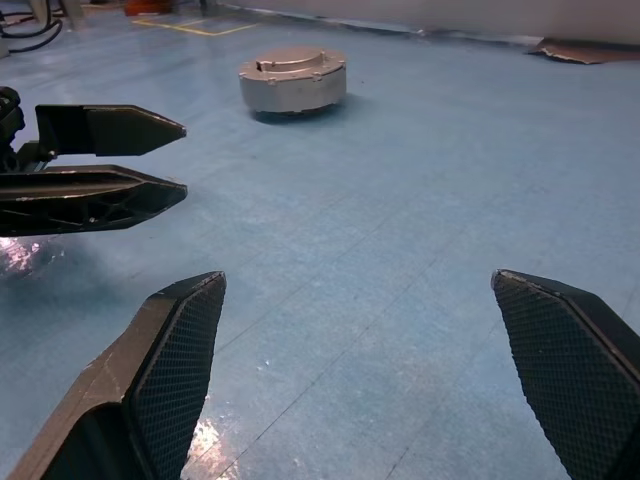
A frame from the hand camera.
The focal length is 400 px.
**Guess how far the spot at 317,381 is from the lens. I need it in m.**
around 0.15m

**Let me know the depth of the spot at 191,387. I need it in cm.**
around 8cm

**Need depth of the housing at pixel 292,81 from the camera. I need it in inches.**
around 13in

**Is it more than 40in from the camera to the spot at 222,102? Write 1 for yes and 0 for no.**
0

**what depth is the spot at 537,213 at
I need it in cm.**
around 23cm

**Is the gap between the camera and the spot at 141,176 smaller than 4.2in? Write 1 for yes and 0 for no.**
0

